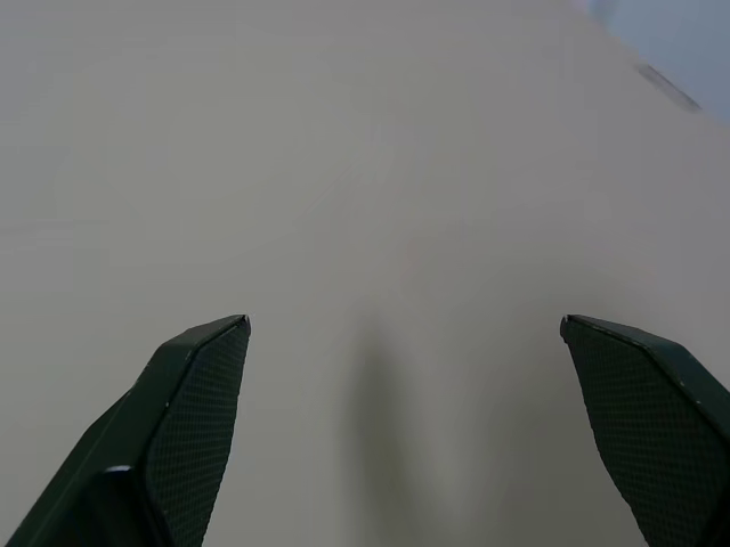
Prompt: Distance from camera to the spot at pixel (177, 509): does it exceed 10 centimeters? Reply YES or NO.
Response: NO

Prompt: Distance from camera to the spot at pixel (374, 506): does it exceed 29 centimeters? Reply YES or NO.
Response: NO

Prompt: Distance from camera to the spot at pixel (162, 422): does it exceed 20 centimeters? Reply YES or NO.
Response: NO

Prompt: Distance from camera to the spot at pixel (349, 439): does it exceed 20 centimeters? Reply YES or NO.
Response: NO

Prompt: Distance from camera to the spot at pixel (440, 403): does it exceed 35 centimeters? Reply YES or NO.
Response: NO

